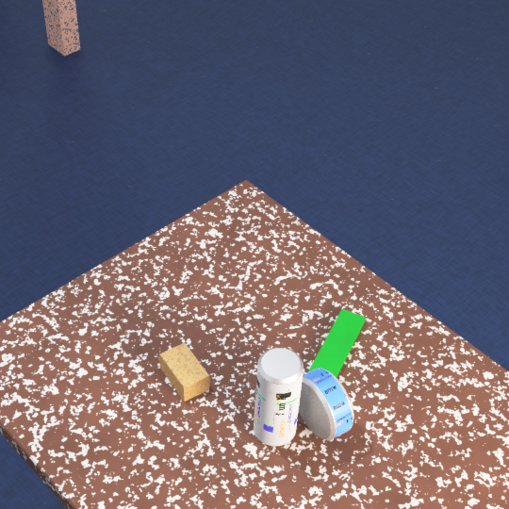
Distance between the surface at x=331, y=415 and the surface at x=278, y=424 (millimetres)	64
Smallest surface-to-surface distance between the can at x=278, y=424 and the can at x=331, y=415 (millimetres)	10
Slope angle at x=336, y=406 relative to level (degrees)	42
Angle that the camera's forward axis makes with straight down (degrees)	45
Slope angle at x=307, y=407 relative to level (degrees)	90
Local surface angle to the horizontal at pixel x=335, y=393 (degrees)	22
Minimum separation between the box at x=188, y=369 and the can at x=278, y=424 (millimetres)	76
